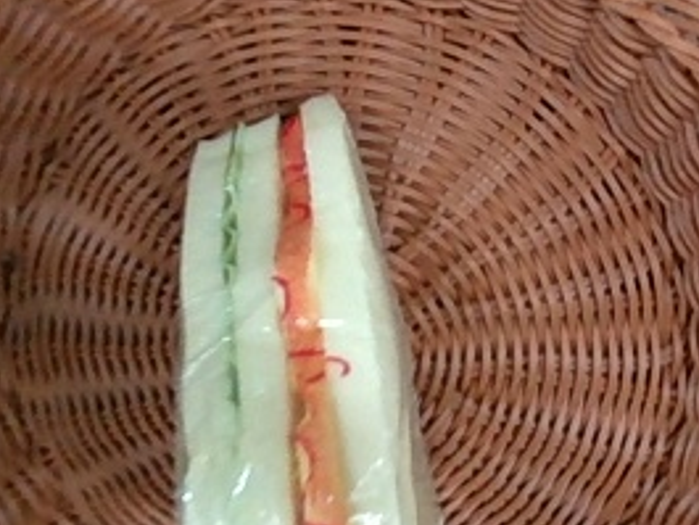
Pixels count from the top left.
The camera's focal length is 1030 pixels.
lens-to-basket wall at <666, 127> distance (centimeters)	28.5
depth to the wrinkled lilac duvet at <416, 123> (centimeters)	Not in frame
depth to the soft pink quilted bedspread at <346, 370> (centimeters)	Not in view
